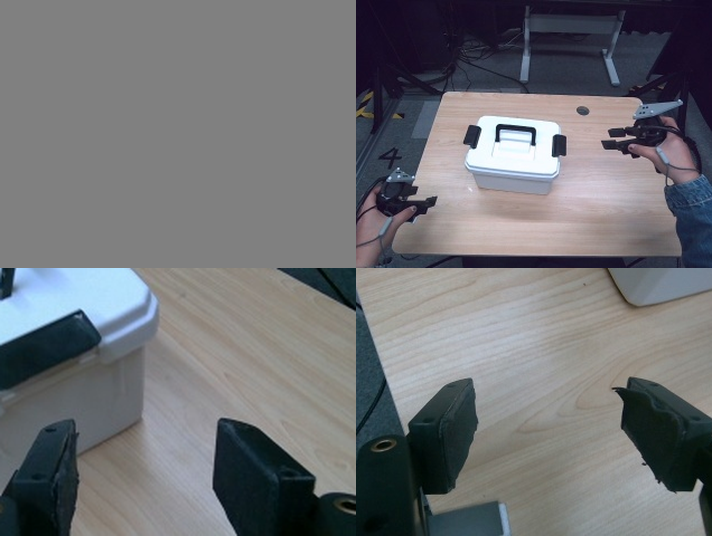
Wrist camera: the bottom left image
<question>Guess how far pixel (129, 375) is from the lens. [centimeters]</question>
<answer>It's 27.2 cm away.</answer>
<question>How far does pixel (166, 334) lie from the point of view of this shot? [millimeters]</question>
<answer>Somewhere near 416 mm.</answer>
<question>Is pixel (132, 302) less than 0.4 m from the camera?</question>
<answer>Yes.</answer>
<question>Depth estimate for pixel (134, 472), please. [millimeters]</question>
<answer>Approximately 309 mm.</answer>
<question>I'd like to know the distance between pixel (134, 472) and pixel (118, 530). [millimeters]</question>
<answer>Best guess: 54 mm.</answer>
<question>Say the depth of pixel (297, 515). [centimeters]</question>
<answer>Pixel (297, 515) sits about 7.6 cm away.</answer>
